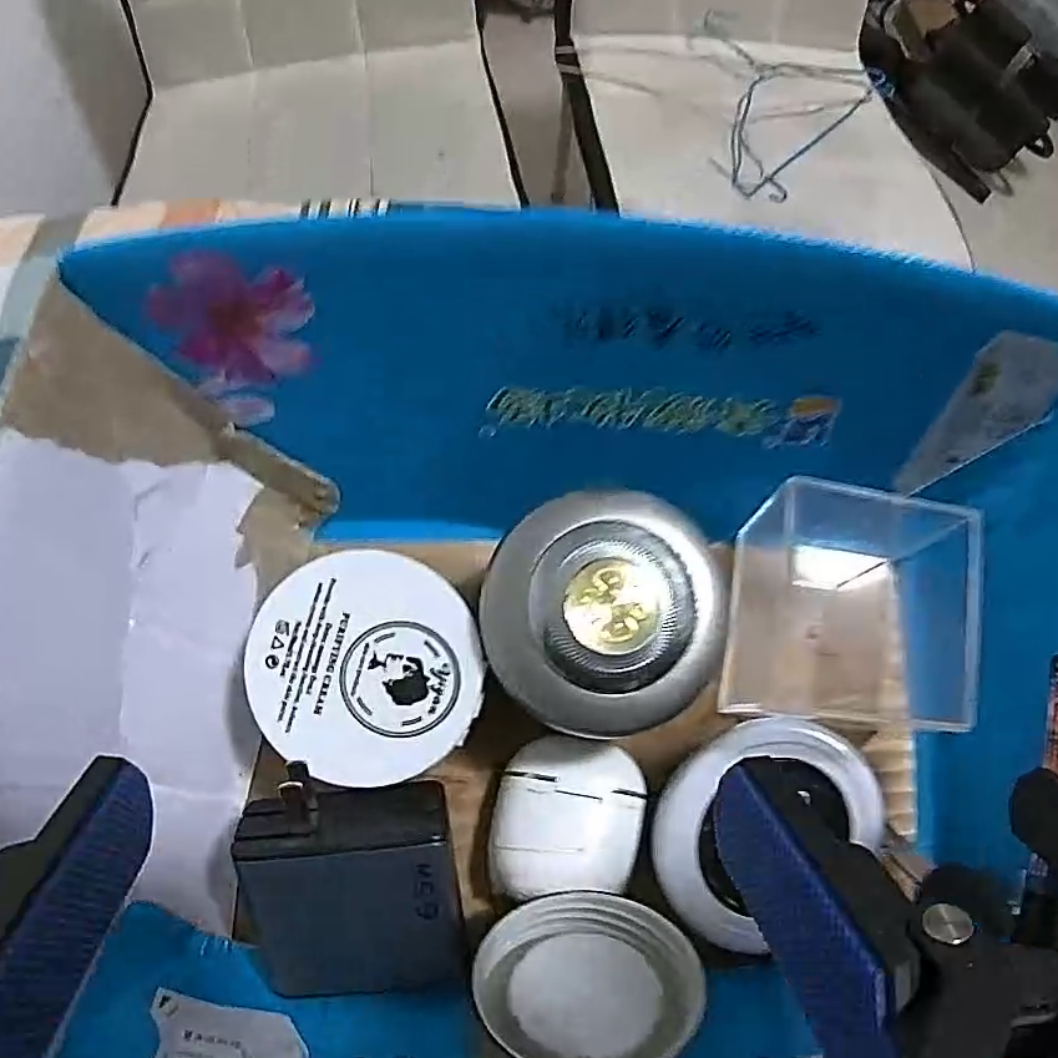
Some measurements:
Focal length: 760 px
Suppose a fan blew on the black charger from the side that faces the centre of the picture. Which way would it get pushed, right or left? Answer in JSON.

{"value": "left"}

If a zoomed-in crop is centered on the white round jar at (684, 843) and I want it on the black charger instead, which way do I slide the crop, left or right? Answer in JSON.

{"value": "left"}

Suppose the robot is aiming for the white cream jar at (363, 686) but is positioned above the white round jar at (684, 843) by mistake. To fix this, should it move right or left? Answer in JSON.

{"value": "left"}

